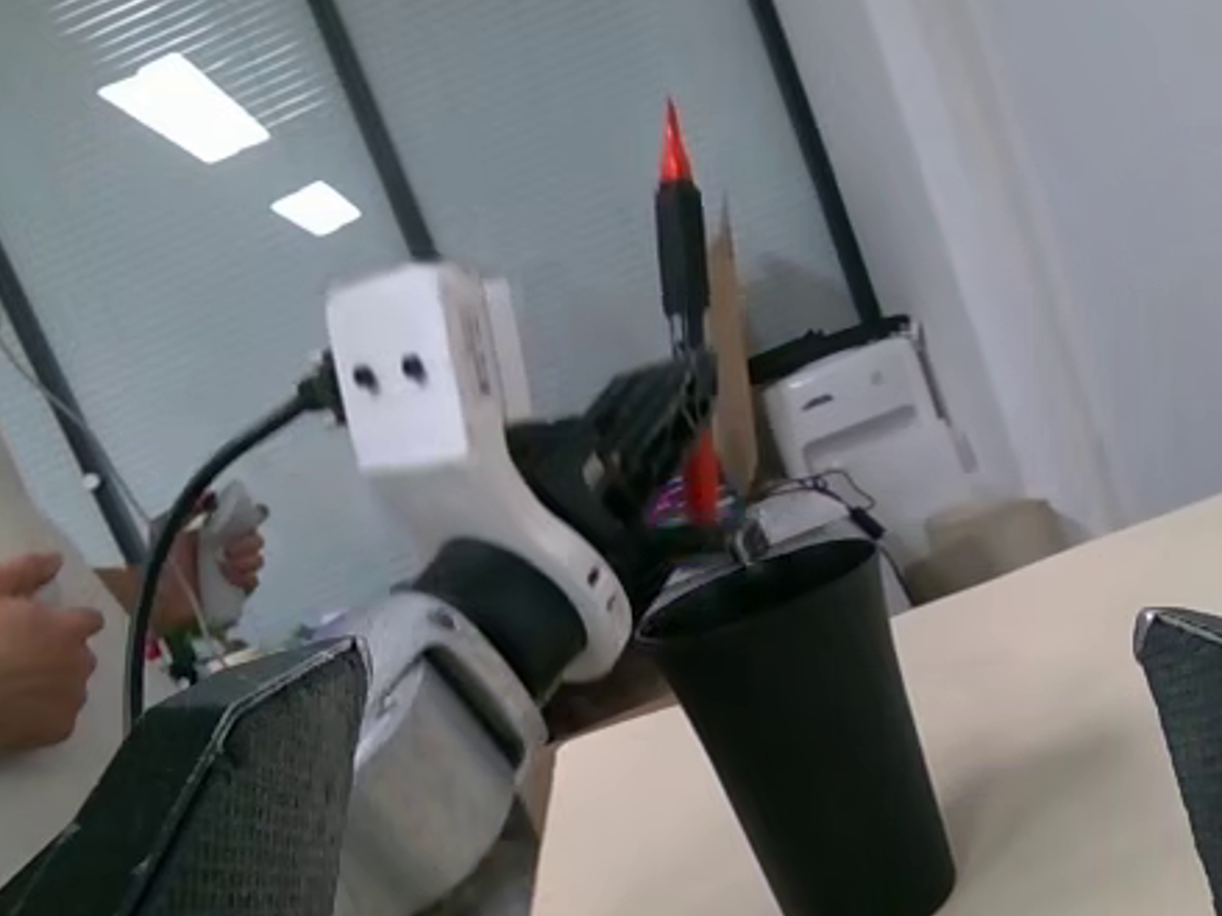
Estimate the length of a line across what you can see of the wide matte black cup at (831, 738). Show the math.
Physical size ~ 6.3 cm
Edge pixels: (714, 767), (914, 718)
Size in the image = sqrt((914 - 714)**2 + (767 - 718)**2) = 206 px
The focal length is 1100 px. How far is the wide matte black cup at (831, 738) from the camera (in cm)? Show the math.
Depth = focal length * physical size / size in the image = 1100 * 6.3 / 206 = 33.6 cm
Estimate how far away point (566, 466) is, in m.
0.276
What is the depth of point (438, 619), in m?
0.251
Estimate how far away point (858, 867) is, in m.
0.336
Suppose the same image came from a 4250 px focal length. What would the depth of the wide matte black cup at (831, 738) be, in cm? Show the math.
Depth = focal length * physical size / size in the image = 4250 * 6.3 / 206 = 130.0 cm
